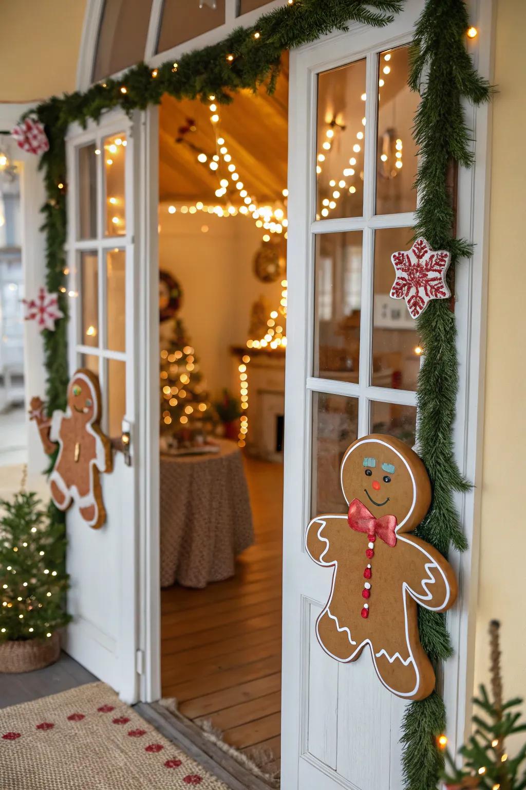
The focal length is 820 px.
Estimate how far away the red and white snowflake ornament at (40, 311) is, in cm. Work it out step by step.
Opposite edges: (42, 287), (42, 331)
True size ≈ 20.9 cm
Size in pixels = 331 - 287 = 44 px
Distance = focal length · true size / size in pixels = 820 · 20.9 / 44 = 389.5 cm
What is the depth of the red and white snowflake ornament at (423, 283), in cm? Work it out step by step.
Opposite edges: (417, 239), (416, 319)
True size ≈ 20.3 cm
Size in pixels = √((417 - 416)² + (319 - 239)²) = 80 px
Distance = focal length · true size / size in pixels = 820 · 20.3 / 80 = 208.1 cm
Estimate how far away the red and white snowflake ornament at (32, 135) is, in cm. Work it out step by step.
Opposite edges: (21, 119), (42, 154)
True size ≈ 18.9 cm
Size in pixels = √((42 - 21)² + (154 - 119)²) = 41 px
Distance = focal length · true size / size in pixels = 820 · 18.9 / 41 = 378.0 cm
